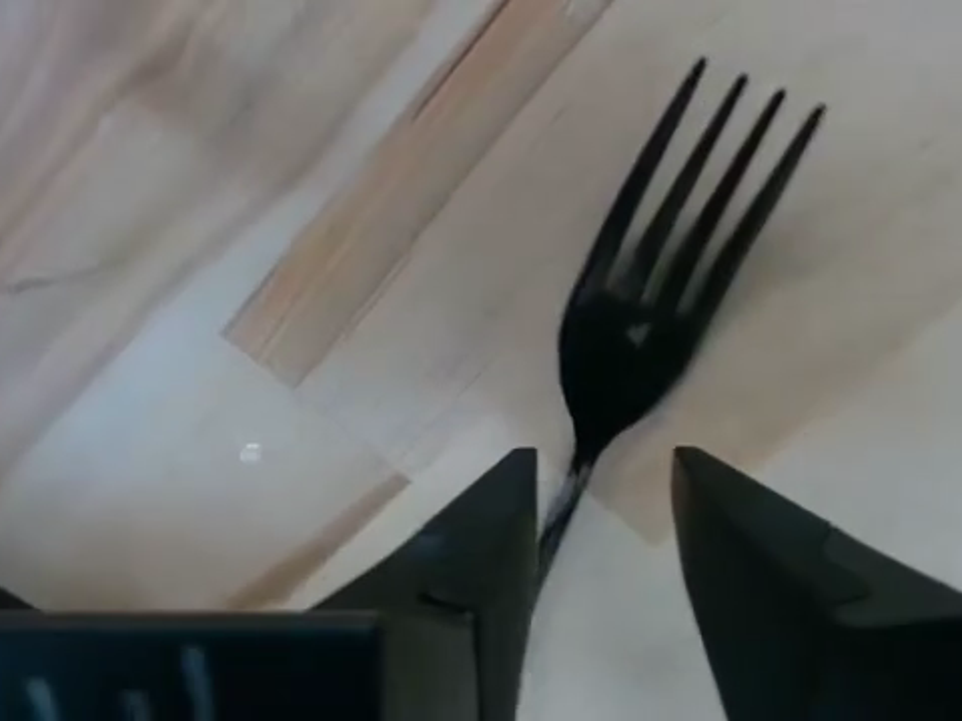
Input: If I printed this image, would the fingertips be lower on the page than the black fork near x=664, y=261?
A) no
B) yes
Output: B) yes
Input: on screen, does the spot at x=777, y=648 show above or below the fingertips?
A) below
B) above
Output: A) below
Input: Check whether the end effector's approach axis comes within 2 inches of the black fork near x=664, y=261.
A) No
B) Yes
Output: B) Yes
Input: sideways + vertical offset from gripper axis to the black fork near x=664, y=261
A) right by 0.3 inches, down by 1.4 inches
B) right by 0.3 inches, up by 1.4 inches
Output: B) right by 0.3 inches, up by 1.4 inches
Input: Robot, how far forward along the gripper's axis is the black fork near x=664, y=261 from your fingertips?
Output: 0.4 inches.
